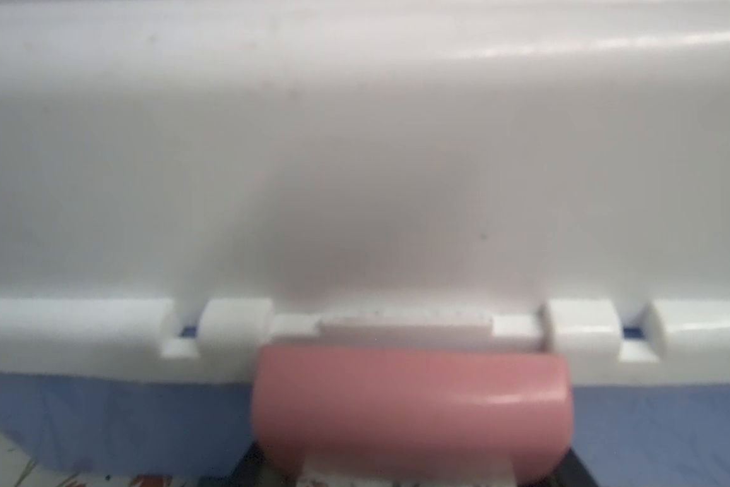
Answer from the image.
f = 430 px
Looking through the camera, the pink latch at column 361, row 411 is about 6.5 cm away.
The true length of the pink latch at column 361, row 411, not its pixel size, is 4.9 cm.
